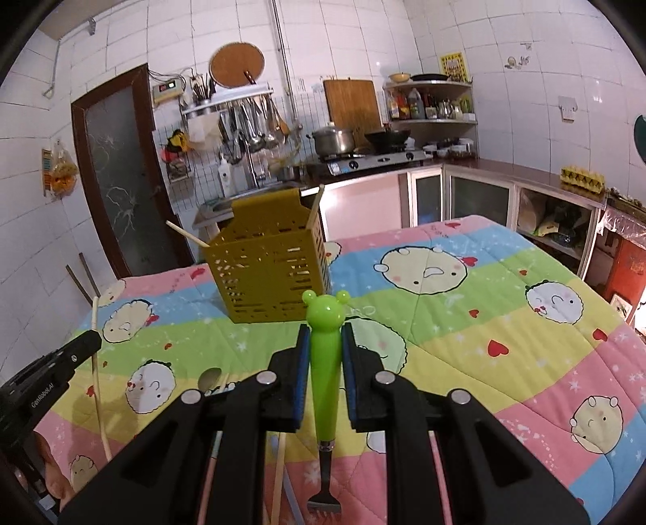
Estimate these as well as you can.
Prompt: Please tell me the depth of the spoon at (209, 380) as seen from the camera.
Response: 0.262 metres

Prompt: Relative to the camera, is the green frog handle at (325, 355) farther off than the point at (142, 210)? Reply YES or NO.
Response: NO

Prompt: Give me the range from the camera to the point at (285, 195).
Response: 0.342 metres

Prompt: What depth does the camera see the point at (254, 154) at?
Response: 1.451 metres

